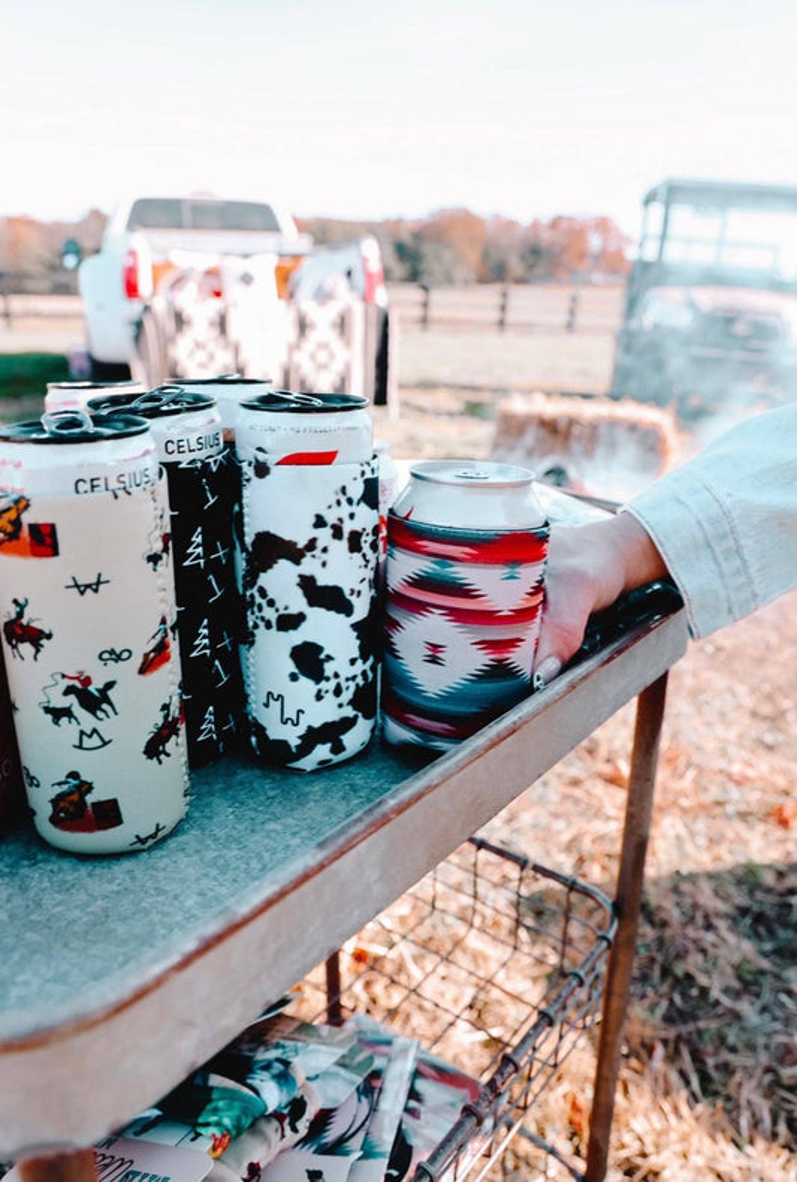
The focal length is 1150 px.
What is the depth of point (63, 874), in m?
0.433
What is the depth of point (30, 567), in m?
0.405
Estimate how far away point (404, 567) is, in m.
0.502
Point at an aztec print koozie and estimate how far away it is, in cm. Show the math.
Position in the image: (208, 600)
Edge pixels: (202, 460), (211, 759)
Span in pixels = √((211 − 202)² + (759 − 460)²) = 299 px
Physical span ≈ 12.7 cm
Distance = focal length × physical span ÷ span in pixels = 1150 × 12.7 ÷ 299 = 48.8 cm
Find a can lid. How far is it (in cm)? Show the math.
Position in the image: (153, 401)
Edge pixels: (87, 404), (214, 400)
Span in pixels = √((214 − 87)² + (404 − 400)²) = 127 px
Physical span ≈ 5.3 cm
Distance = focal length × physical span ÷ span in pixels = 1150 × 5.3 ÷ 127 = 48.0 cm
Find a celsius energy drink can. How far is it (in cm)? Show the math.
Position in the image: (308, 576)
Edge pixels: (305, 397), (311, 768)
Span in pixels = √((311 − 305)² + (768 − 397)²) = 371 px
Physical span ≈ 15.6 cm
Distance = focal length × physical span ÷ span in pixels = 1150 × 15.6 ÷ 371 = 48.4 cm
